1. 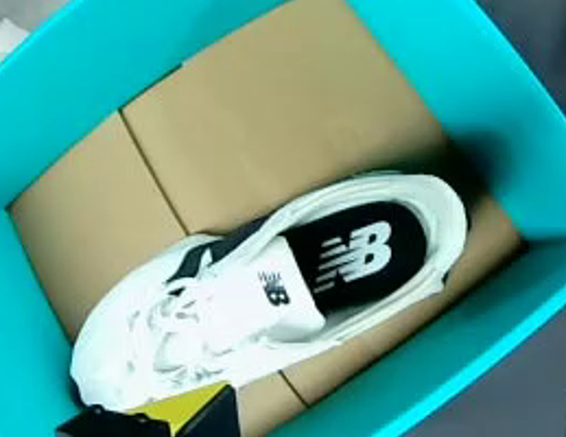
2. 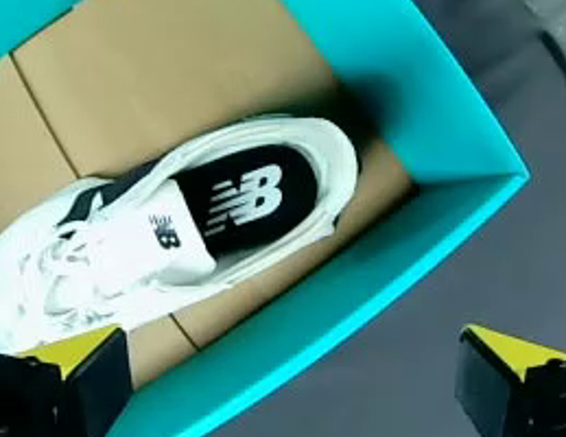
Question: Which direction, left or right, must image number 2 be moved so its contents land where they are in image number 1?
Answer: right

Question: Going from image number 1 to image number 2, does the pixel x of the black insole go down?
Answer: yes

